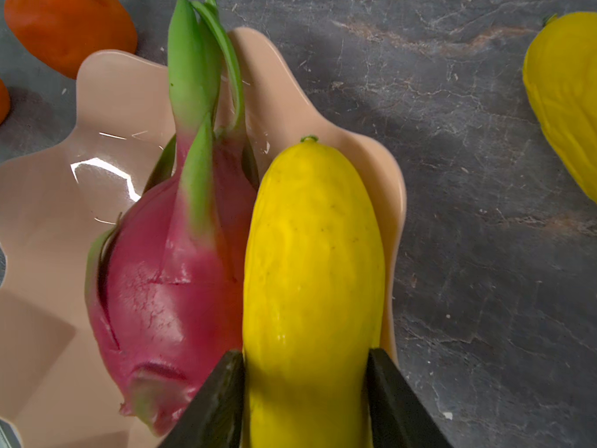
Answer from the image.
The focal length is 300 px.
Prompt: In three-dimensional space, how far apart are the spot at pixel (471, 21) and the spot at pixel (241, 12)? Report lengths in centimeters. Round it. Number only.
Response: 17

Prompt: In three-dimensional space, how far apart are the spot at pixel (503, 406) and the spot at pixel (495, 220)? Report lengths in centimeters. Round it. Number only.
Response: 9

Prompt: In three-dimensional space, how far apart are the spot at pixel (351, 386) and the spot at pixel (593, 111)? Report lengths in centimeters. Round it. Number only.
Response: 15

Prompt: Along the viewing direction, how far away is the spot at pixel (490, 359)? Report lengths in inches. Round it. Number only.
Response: 6

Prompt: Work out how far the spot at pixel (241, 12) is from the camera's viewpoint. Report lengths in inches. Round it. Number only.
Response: 9

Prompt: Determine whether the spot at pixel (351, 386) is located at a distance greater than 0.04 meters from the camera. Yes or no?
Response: Yes

